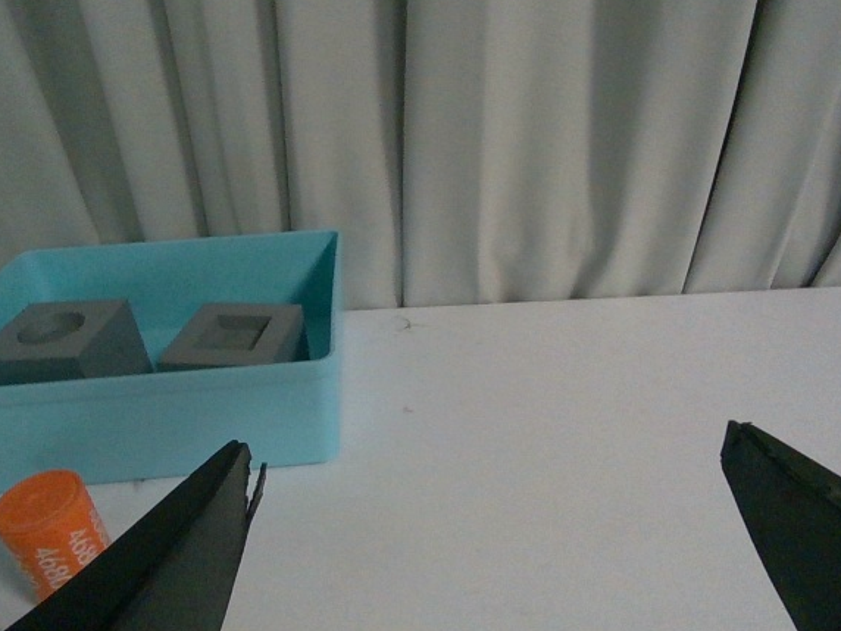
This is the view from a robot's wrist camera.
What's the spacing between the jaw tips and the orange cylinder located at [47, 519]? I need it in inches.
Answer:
About 12.1 in.
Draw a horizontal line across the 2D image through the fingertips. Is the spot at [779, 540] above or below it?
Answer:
Below.
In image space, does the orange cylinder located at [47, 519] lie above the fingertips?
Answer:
No.
